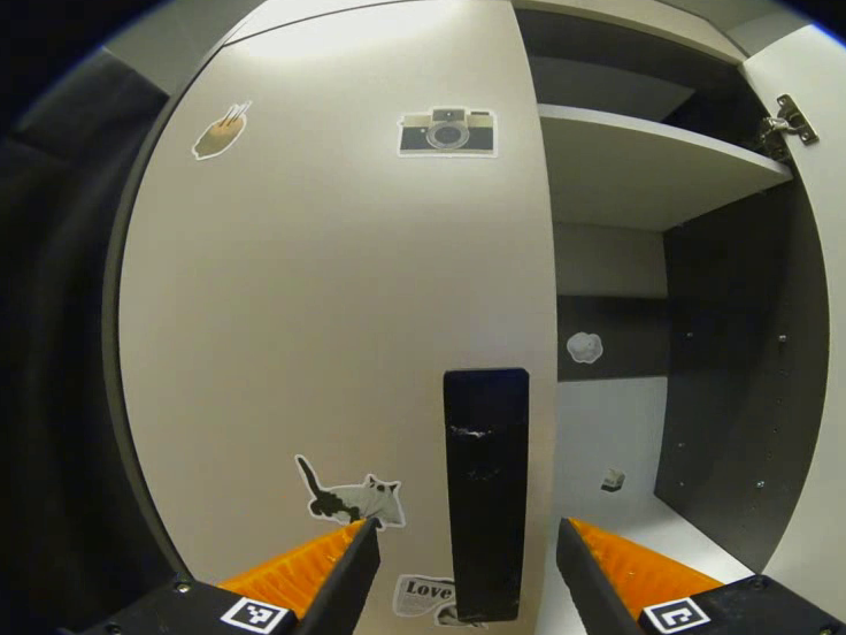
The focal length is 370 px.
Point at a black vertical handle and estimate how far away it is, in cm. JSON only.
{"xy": [486, 492], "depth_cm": 12.6}
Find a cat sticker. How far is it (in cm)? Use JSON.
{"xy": [350, 498], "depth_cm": 16.5}
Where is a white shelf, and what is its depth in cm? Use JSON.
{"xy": [643, 163], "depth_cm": 24.3}
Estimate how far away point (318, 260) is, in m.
0.153
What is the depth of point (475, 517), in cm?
12.8
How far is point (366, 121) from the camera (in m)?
0.146
